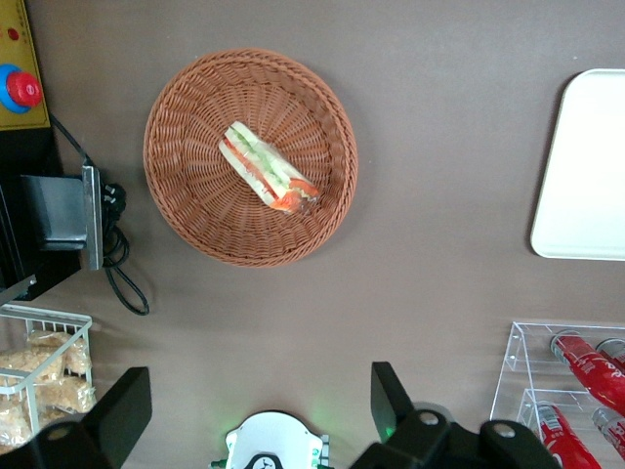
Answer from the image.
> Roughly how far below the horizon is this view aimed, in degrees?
71
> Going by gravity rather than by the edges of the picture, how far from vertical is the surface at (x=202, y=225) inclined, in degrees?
36
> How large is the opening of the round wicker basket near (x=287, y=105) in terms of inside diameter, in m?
0.271
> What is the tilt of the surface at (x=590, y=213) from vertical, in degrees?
89
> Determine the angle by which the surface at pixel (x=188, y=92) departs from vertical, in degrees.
33
